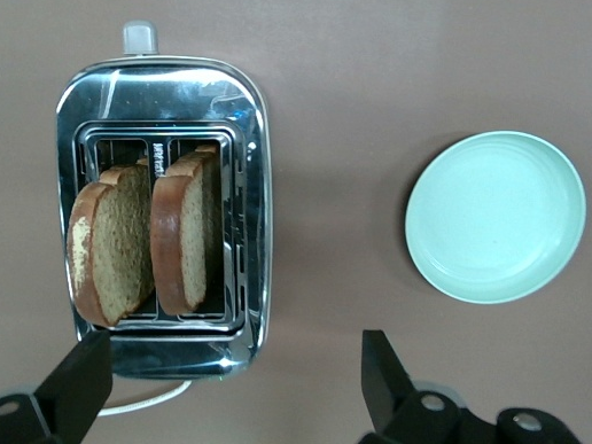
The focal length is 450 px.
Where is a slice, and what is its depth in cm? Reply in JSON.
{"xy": [109, 265], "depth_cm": 29.9}
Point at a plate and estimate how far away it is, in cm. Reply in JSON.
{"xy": [495, 220], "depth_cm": 50.5}
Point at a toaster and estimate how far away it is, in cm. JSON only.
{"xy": [153, 106], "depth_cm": 30.3}
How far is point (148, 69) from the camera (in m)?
0.30
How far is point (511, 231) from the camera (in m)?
0.51
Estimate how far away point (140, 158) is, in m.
0.34
